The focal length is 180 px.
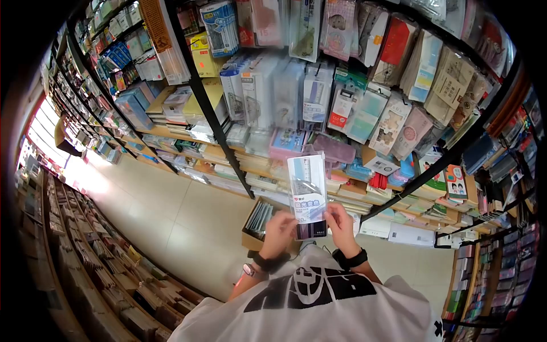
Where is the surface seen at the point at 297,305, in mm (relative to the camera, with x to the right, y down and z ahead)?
(23, 187, 215)

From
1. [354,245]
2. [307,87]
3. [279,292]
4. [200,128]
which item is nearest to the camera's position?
[279,292]

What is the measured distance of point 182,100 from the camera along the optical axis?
0.712m

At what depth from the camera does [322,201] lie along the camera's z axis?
1.294 feet

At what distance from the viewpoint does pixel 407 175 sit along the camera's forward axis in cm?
60.6

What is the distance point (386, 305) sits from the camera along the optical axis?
0.164 m

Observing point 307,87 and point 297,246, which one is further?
point 297,246

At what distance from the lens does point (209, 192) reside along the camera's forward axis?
61.03 inches

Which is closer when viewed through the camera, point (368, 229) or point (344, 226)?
point (344, 226)

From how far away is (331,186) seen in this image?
87.8cm

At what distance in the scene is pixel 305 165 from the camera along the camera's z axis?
374mm

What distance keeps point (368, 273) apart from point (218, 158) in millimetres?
955

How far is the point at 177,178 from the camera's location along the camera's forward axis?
5.263 ft

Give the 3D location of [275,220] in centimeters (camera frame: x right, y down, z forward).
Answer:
(-1.7, 9.1, 40.0)

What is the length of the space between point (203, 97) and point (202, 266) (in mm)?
1191

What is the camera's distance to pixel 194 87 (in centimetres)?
48.4

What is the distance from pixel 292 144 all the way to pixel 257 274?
509 millimetres

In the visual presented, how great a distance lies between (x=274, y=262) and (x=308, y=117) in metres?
0.468

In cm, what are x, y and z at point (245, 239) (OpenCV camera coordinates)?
(-27.6, 43.1, 122.6)

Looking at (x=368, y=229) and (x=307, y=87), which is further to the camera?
(x=368, y=229)

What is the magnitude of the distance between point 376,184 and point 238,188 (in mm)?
1025

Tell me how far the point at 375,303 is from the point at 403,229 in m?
1.477

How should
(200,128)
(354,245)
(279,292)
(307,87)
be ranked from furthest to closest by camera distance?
1. (200,128)
2. (307,87)
3. (354,245)
4. (279,292)
